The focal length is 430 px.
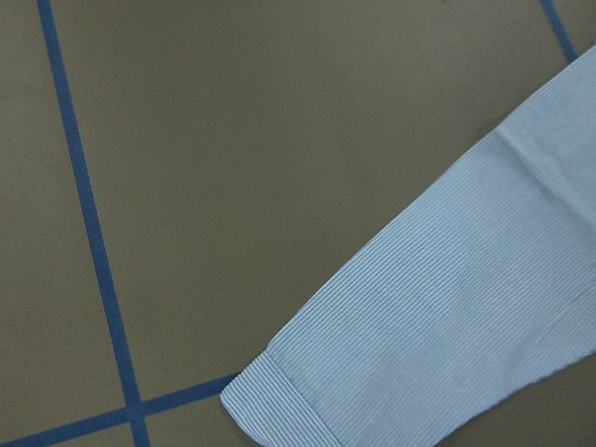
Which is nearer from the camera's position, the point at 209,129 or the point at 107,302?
the point at 107,302

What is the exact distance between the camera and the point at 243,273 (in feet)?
1.014

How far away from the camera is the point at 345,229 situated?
318mm

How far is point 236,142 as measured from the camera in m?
0.326

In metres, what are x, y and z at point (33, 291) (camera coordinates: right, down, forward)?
(-0.184, 0.045, 0.300)

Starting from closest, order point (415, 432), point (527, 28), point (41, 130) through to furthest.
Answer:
point (415, 432)
point (41, 130)
point (527, 28)

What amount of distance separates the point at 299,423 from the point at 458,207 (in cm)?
19.0

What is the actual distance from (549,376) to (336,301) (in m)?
0.161

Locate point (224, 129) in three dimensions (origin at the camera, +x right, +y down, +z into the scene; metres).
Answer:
(-0.056, -0.073, 0.327)

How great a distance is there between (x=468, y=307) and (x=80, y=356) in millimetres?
273

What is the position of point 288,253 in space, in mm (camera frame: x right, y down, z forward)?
(-7, 20, 313)

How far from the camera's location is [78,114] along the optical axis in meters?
0.324

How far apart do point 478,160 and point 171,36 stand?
256 mm

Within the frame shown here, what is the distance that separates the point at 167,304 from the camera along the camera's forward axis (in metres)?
0.303

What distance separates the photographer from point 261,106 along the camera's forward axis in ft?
1.088

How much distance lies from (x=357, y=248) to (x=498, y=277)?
0.106 meters

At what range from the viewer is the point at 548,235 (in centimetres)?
32.5

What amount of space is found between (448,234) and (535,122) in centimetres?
11.7

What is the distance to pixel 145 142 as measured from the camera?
0.322 metres

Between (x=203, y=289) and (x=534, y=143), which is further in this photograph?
(x=534, y=143)

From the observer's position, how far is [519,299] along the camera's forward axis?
314 millimetres

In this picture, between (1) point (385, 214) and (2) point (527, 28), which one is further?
(2) point (527, 28)

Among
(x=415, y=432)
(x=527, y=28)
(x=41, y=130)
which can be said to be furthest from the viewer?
(x=527, y=28)
